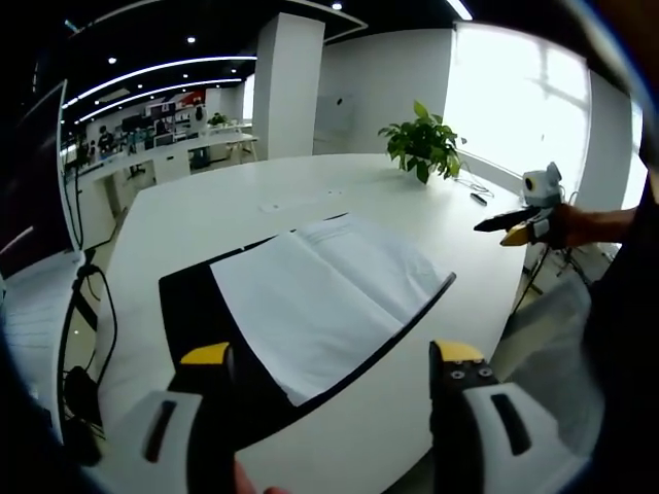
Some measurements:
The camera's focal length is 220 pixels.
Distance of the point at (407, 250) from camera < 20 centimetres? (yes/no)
no
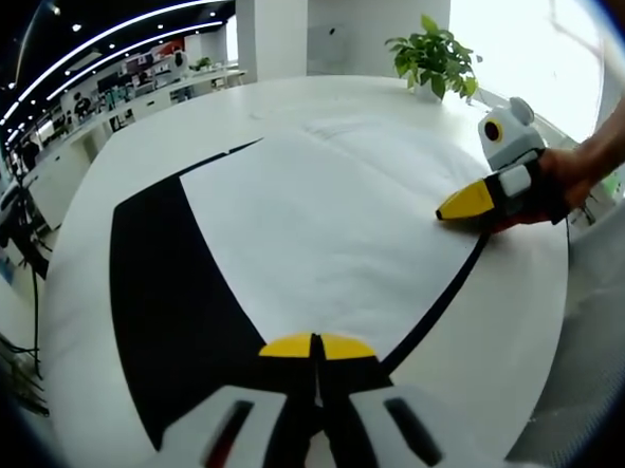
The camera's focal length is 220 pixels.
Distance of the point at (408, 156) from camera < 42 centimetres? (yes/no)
yes
